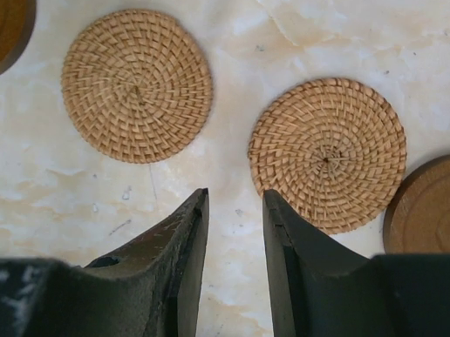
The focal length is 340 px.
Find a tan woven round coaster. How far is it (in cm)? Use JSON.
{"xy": [326, 147], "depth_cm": 22.9}
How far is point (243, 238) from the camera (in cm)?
24.2
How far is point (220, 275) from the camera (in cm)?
24.5
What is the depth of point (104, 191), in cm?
23.5
